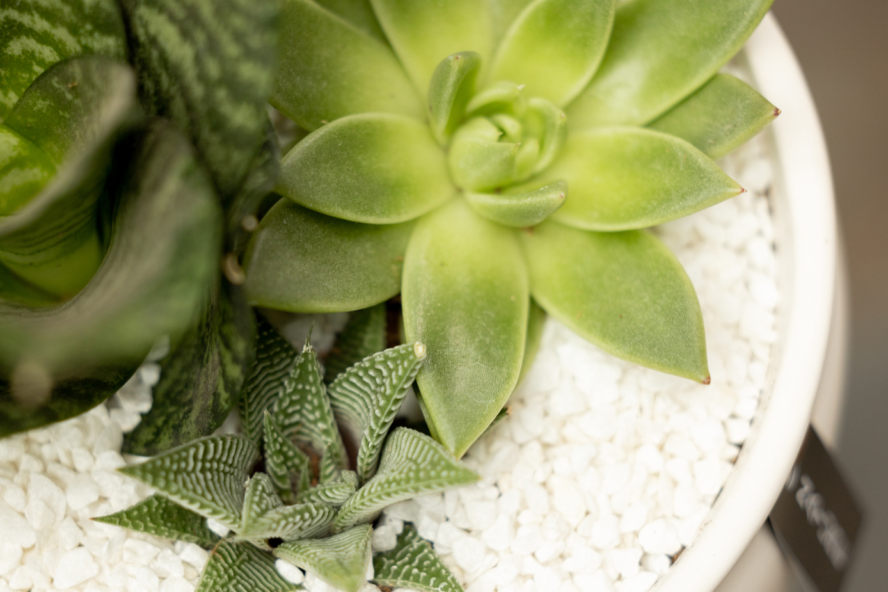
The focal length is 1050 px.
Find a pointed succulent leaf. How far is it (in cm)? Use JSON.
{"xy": [465, 320], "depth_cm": 18.5}
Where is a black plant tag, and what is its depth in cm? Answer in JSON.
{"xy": [818, 519], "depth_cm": 20.2}
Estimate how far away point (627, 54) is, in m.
0.201
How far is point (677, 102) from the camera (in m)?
0.199
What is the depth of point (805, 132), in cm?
20.7
